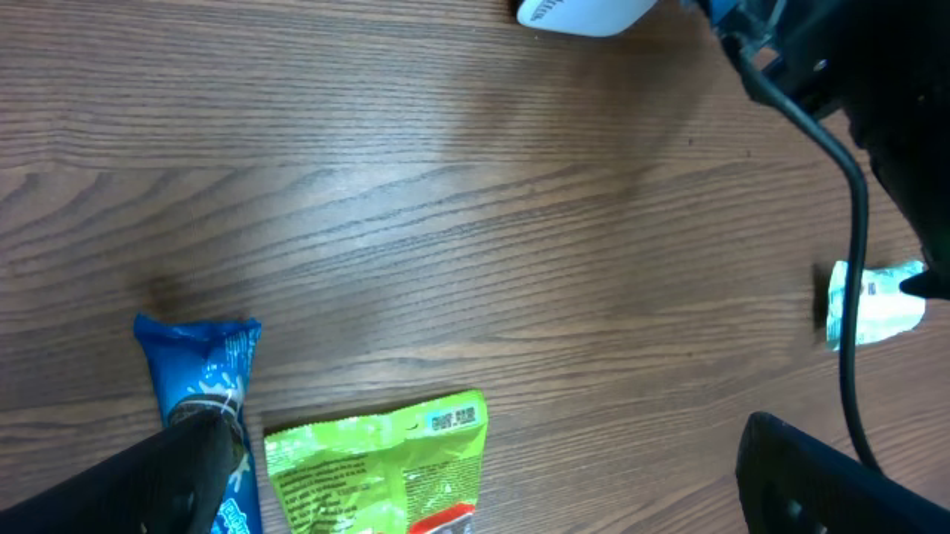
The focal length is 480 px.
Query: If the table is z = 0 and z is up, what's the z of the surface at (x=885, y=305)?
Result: approximately 0.034 meters
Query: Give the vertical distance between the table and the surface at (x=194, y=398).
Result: approximately 0.039 meters
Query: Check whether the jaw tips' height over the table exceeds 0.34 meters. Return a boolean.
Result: false
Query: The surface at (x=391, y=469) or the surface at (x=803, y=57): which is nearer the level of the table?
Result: the surface at (x=391, y=469)
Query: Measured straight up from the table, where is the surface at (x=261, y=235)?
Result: approximately 0.000 meters
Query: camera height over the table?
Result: approximately 0.313 meters
